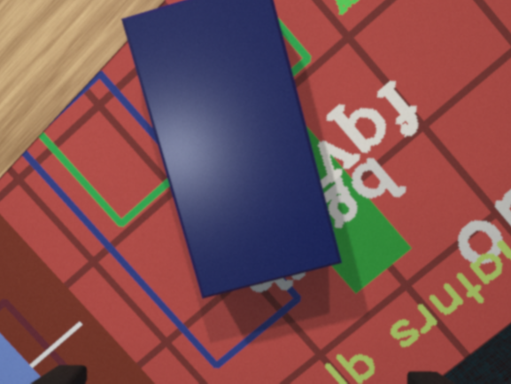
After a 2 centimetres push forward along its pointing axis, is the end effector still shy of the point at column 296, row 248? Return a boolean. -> False
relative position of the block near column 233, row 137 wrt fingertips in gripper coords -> Should be 0.3 centimetres to the left, 5.7 centimetres up and 0.6 centimetres forward.
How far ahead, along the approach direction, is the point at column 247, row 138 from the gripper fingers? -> About 0.6 centimetres.
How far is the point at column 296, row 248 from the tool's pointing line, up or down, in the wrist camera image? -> 2.9 centimetres up relative to the gripper axis.
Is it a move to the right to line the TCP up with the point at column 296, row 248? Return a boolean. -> True
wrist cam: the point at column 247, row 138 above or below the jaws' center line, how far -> Shift 5.7 centimetres up to line up.
